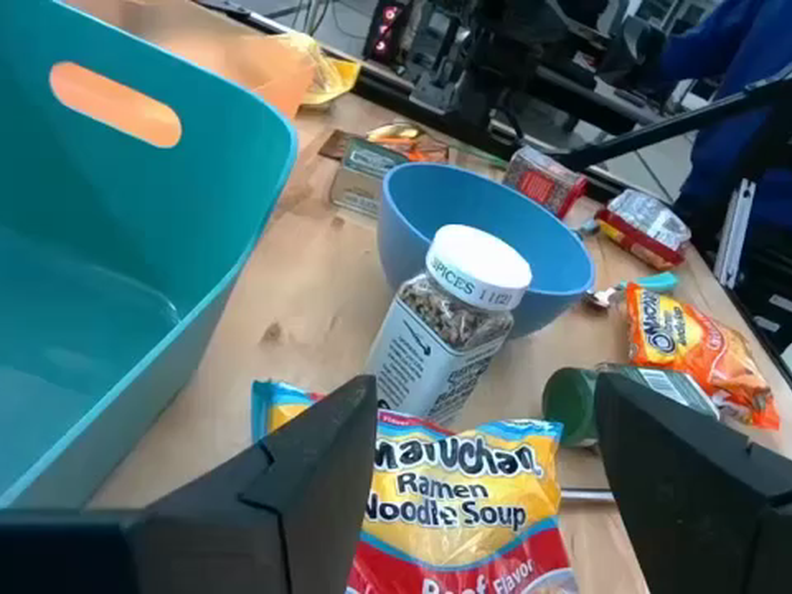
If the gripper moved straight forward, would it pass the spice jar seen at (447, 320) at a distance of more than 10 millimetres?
yes
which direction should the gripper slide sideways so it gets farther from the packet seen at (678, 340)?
left
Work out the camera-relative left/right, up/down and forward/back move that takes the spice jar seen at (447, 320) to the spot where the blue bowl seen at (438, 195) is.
left: 5 millimetres, then up: 87 millimetres, then forward: 179 millimetres
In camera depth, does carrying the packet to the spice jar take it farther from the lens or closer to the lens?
closer
